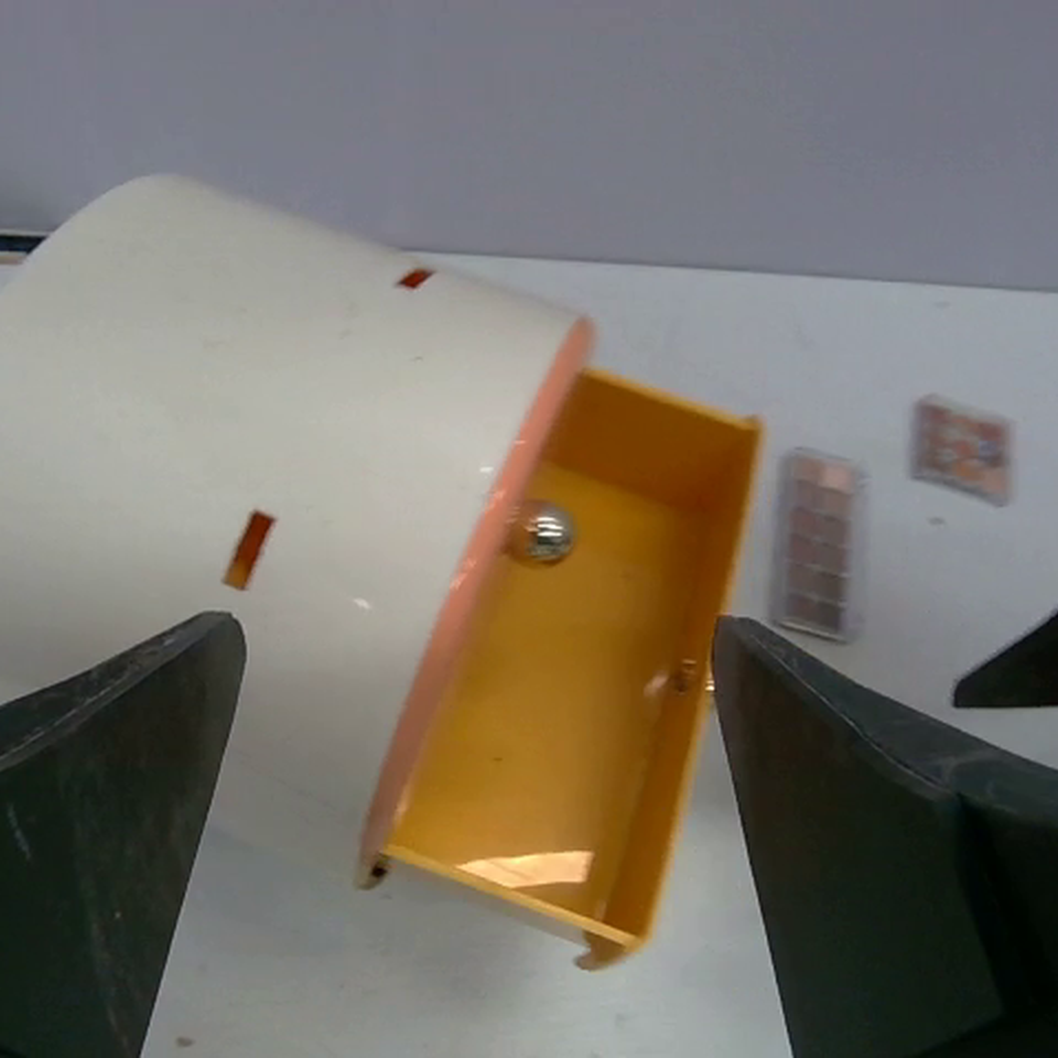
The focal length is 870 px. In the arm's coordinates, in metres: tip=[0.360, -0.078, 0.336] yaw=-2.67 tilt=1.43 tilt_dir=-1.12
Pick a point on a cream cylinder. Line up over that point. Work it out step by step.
Cream cylinder: pixel (203, 369)
Where the gripper would land: (387, 907)
Offset right in the picture ≈ -0.073 m
Offset up in the picture ≈ 0.108 m
Picture right, in the arm's axes = (cos(yaw), sin(yaw)) = (cos(-2.67), sin(-2.67)) = (-0.891, -0.454)
Picture up, in the arm's axes = (-sin(yaw), cos(yaw)) = (0.454, -0.891)
Move = offset right * picture right + offset up * picture up = -0.073 * (-0.891, -0.454) + 0.108 * (0.454, -0.891) = (0.114, -0.063) m
New position = tip + move = (0.360, -0.078) + (0.114, -0.063) = (0.474, -0.141) m
Length of the move = sqrt(0.114^2 + (-0.063)^2) = 0.130 m
Lined up before moving (within 0.02 m)? 0.130 >= 0.02, so no
